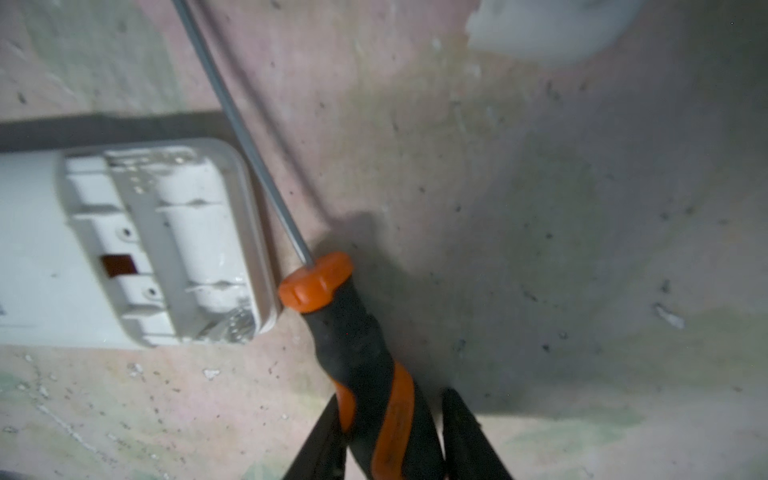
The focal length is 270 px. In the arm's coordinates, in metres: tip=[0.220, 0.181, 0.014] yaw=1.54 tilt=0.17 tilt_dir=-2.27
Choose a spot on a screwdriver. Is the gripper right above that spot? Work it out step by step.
Screwdriver: at (385, 417)
Going straight down, the gripper lands at: (388, 406)
Error right in the image ~ 0.002 m
Error up in the image ~ 0.014 m (as if seen from straight overhead; perspective puts the point's pixel below the landing spot)
Image right, in the arm's axes = (cos(yaw), sin(yaw)) = (cos(1.54), sin(1.54)) = (0.031, 1.000)
Image up, in the arm's axes = (-sin(yaw), cos(yaw)) = (-1.000, 0.031)
Move = error right * image right + error up * image up = 0.002 * (0.031, 1.000) + 0.014 * (-1.000, 0.031) = (-0.014, 0.002) m
New position = tip + move = (0.220, 0.181) + (-0.014, 0.002) = (0.206, 0.183) m
Distance to move = sqrt((-0.014)**2 + 0.002**2) = 0.014 m
Lined up (within 0.02 m)? 0.014 < 0.02, so yes
